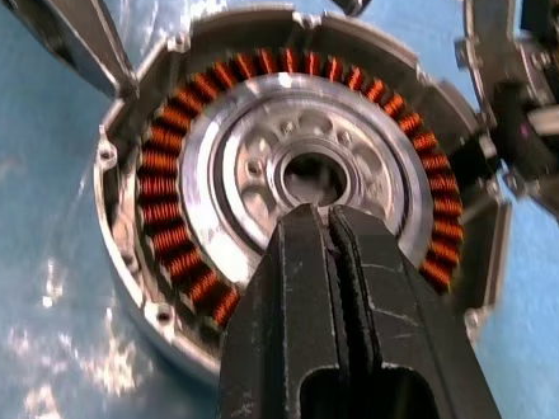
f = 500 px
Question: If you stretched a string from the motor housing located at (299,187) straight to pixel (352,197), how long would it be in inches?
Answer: The distance separating the motor housing located at (299,187) and pixel (352,197) is roughly 0.5 inches.

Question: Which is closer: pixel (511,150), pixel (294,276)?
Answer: For pixel (511,150) versus pixel (294,276), closer to the camera is pixel (294,276).

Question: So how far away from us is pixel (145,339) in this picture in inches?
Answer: Pixel (145,339) appears at a camera distance of 4.8 inches.

